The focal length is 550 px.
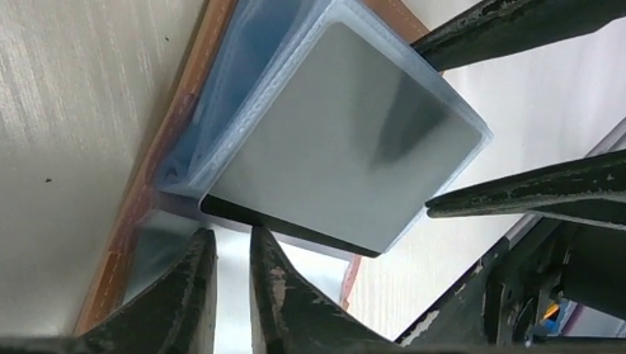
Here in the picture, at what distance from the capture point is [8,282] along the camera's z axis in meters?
0.111

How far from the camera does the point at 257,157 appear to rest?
0.131 metres

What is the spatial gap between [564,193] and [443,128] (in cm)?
4.1

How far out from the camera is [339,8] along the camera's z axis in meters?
0.117

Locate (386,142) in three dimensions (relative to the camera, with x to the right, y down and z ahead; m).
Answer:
(0.020, -0.009, 0.155)

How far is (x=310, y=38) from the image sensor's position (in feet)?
0.385

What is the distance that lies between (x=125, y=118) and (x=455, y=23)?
8.8cm

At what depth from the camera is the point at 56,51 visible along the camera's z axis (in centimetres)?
10.7

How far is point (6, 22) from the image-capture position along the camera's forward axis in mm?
98

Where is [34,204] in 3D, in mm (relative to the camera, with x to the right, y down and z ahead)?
(-60, 6, 112)

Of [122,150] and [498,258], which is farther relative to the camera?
[498,258]

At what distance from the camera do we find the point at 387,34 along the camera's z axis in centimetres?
13.0

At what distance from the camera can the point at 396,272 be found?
0.245 meters

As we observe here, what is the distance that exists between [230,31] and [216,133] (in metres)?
0.028

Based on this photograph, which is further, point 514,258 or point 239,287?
point 514,258

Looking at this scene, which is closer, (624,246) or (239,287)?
(239,287)

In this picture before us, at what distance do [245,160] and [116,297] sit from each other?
0.048m
